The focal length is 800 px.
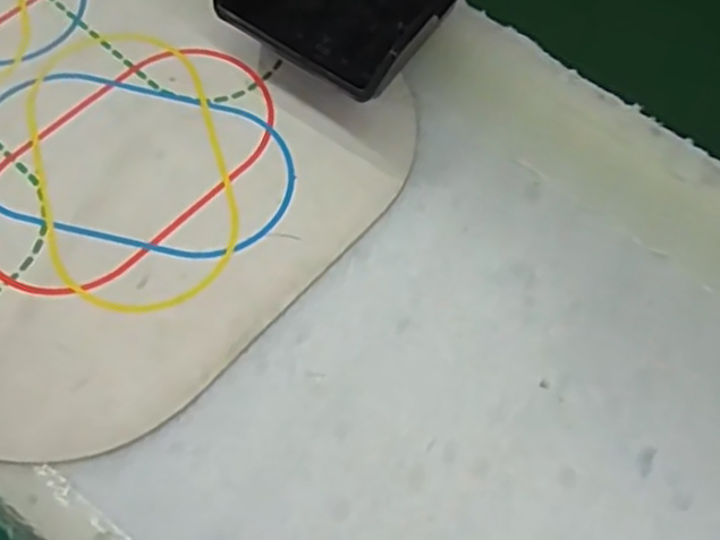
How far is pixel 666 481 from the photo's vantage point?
0.408m

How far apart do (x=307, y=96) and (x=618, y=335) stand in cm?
23.0

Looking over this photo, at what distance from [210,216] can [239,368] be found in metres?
0.090

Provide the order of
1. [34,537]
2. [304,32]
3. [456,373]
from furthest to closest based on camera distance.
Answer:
[304,32], [456,373], [34,537]

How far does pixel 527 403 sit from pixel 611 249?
105 millimetres

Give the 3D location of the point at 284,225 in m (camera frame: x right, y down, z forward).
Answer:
(-0.043, -0.025, 0.448)

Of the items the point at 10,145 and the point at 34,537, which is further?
the point at 10,145

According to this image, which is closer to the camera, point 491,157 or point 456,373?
point 456,373

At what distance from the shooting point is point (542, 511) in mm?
396

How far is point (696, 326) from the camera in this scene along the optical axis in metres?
0.440

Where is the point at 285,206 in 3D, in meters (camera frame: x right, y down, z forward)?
(-0.043, -0.036, 0.452)

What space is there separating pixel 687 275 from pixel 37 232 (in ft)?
1.190

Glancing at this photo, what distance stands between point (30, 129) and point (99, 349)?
0.472ft

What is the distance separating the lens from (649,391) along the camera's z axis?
42.5cm

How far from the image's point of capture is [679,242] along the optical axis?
456 millimetres

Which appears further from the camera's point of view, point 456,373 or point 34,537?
point 456,373

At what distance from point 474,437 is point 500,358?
0.046m

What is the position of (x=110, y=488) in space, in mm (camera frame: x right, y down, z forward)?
(-119, 104, 389)

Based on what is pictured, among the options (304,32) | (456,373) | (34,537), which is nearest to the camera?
(34,537)

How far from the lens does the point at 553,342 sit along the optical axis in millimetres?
434

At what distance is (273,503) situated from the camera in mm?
389

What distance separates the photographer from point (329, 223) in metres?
0.450

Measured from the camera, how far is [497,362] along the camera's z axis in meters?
0.429
